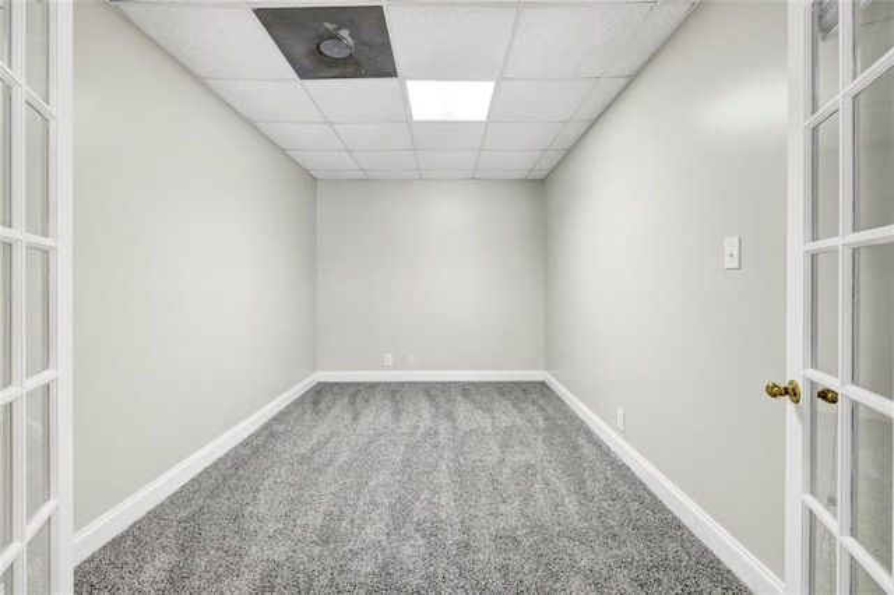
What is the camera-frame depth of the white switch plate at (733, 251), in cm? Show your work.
Edges: (732, 236), (732, 270)
Real span parallel to the image plane ≈ 12.7 cm
Span in pixels = 270 − 236 = 34 px
Focal length ≈ 420 px
Depth = focal length × real span ÷ span in pixels = 420 × 12.7 ÷ 34 = 156.9 cm
